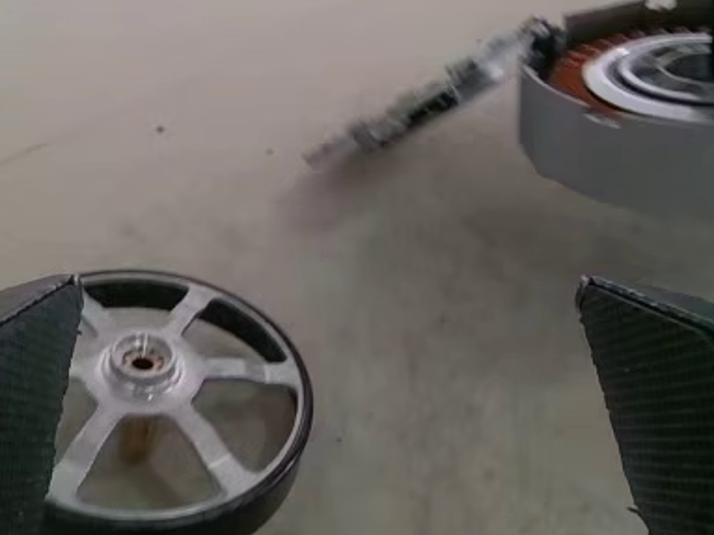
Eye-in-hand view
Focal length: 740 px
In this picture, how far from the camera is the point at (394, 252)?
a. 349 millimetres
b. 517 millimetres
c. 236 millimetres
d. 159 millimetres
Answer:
c. 236 millimetres
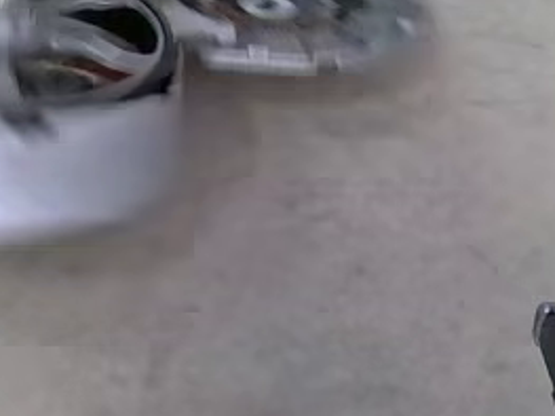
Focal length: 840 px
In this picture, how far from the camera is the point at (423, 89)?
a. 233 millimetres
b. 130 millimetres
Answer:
a. 233 millimetres
